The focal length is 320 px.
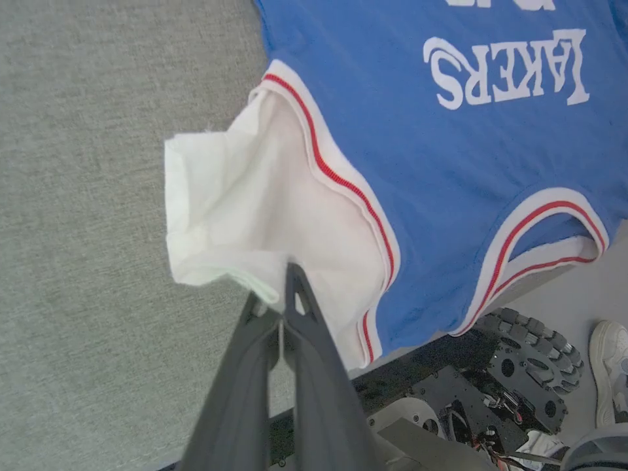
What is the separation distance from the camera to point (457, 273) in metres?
0.205

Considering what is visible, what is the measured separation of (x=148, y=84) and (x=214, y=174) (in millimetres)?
53

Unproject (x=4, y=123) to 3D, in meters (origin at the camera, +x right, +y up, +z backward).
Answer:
(-0.123, 0.045, -0.114)

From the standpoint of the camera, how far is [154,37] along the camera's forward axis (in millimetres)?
135

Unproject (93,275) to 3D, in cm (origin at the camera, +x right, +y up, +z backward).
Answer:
(-9.3, -1.7, -12.9)

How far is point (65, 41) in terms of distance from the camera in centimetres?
12.2

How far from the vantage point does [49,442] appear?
127 millimetres

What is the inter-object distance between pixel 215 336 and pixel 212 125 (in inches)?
3.91

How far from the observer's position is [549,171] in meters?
0.234

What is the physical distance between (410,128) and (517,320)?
1.405 feet

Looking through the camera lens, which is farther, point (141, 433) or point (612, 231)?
point (612, 231)

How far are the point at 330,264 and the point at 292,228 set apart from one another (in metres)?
0.025

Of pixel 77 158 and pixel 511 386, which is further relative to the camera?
pixel 511 386

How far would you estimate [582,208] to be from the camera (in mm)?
251

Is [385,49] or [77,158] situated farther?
[385,49]

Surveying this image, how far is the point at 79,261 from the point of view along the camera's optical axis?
12.6 cm

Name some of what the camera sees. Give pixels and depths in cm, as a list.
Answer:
- white sleeve (243, 216): 13.4 cm

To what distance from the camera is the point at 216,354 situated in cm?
15.3
